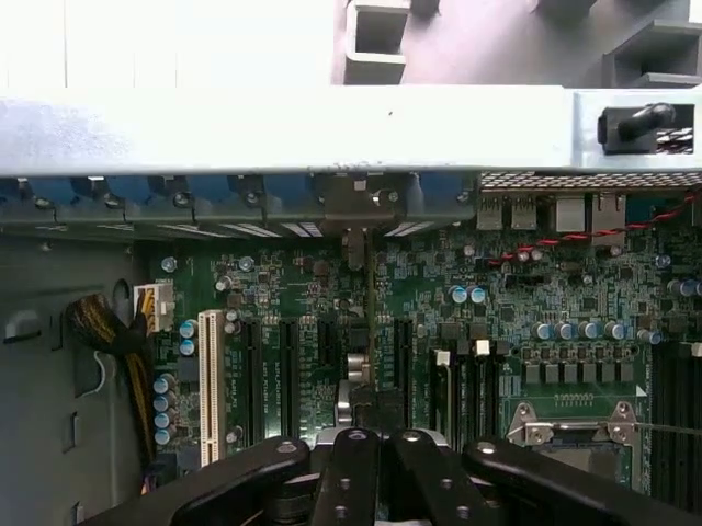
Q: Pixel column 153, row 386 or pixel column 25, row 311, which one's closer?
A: pixel column 25, row 311
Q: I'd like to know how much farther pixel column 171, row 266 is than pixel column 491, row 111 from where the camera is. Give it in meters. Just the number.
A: 0.147
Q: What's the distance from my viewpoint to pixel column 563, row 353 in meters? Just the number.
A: 0.235
